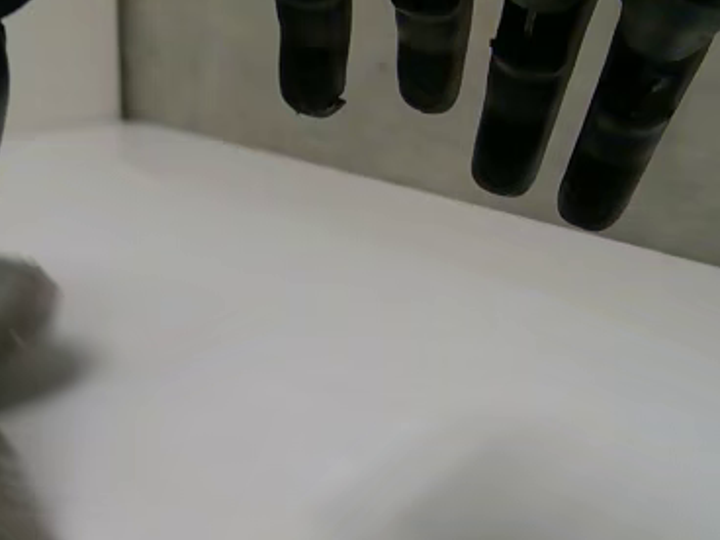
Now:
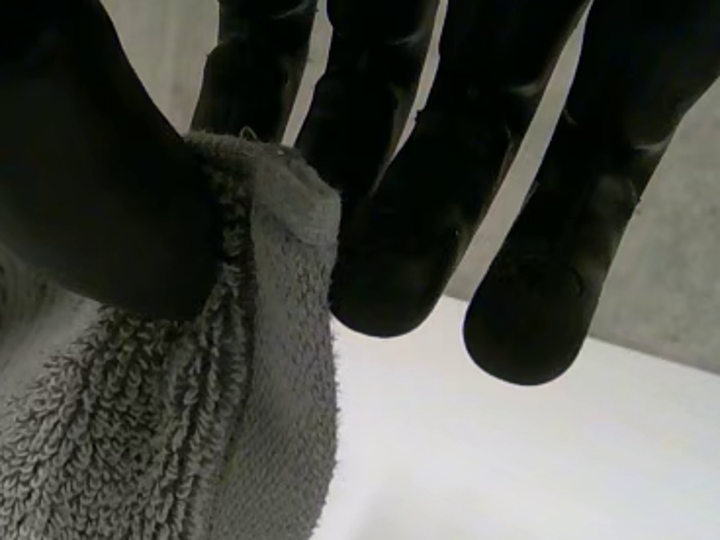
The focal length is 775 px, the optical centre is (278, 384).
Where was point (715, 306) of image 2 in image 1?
out of view
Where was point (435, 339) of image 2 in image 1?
out of view
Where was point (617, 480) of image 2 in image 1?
out of view
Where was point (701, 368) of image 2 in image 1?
out of view
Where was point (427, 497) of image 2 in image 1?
out of view
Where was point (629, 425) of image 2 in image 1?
out of view
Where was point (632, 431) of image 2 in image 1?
out of view
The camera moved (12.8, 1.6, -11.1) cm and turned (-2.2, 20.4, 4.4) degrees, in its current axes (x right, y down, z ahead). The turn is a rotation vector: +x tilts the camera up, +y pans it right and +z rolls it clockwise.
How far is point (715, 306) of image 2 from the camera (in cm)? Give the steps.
Same point in image 1: out of view, so can't triangulate
Depth ~ 61.6 cm
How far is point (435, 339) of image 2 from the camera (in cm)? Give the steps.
Same point in image 1: out of view, so can't triangulate
Depth ~ 60.1 cm
